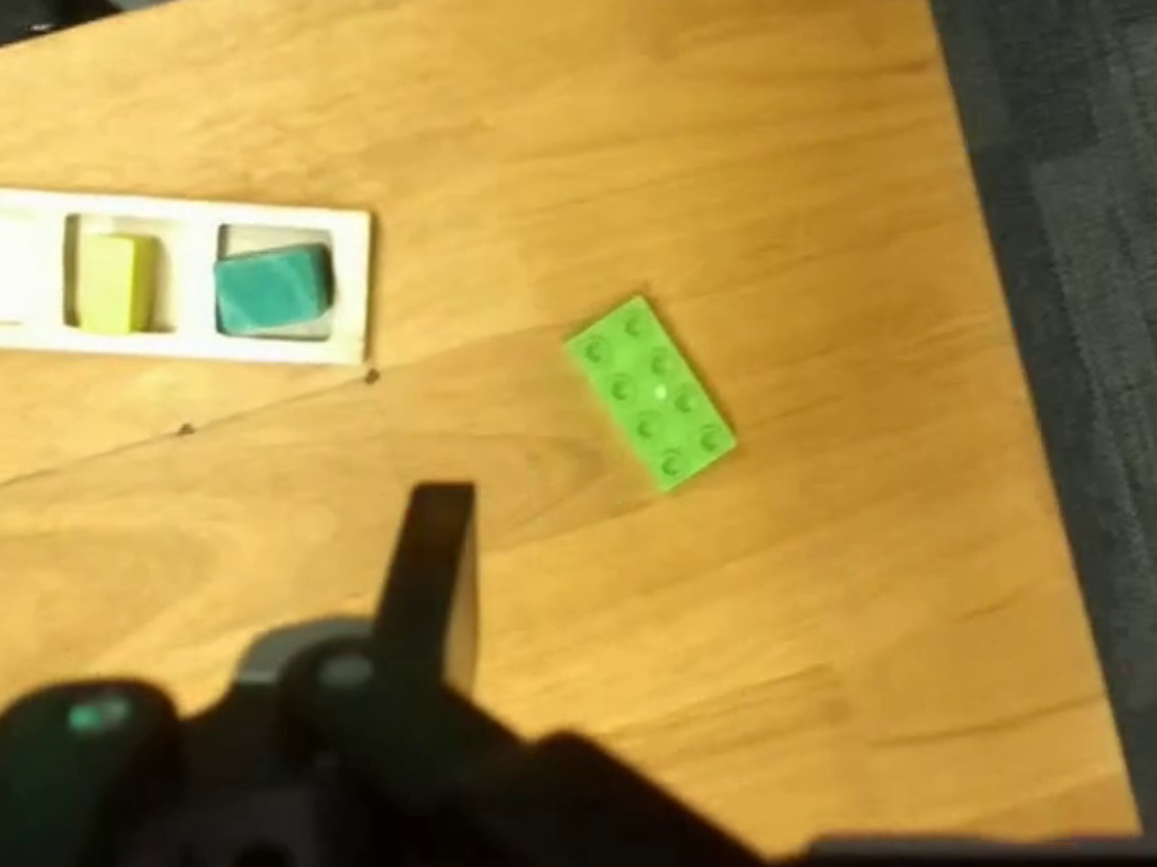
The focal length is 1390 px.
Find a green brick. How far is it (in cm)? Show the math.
Pixel: (654, 394)
Edges: (601, 316), (703, 471)
Size in the image = √((703 − 601)² + (471 − 316)²) = 186 px
Real size ≈ 6.5 cm
Distance = focal length × real size / size in the image = 1390 × 6.5 / 186 = 48.6 cm
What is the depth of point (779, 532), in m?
0.508
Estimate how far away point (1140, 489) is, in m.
1.441
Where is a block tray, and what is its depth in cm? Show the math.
Pixel: (180, 345)
Edges: (35, 350), (43, 191)
Size in the image = √((43 − 35)² + (350 − 191)²) = 159 px
Real size ≈ 5.4 cm
Distance = focal length × real size / size in the image = 1390 × 5.4 / 159 = 47.2 cm
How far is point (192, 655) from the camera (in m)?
0.499
